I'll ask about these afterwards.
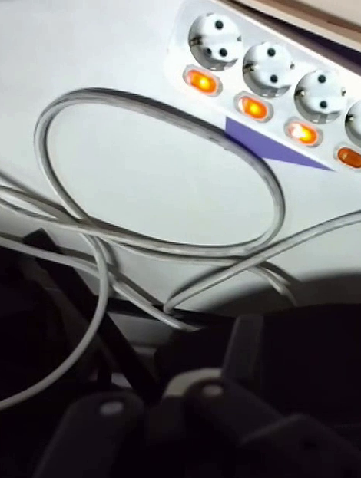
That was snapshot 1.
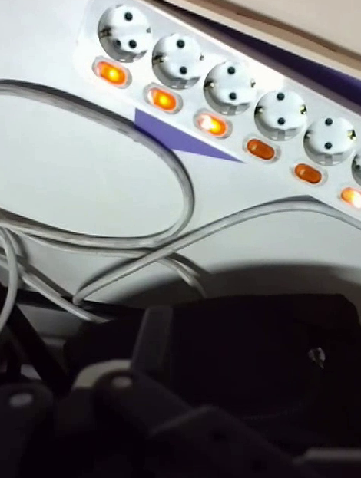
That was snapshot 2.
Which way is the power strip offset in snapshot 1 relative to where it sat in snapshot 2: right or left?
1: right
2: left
1
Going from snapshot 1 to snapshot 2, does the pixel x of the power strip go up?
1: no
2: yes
1
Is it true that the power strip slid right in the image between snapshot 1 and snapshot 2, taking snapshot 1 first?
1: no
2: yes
1
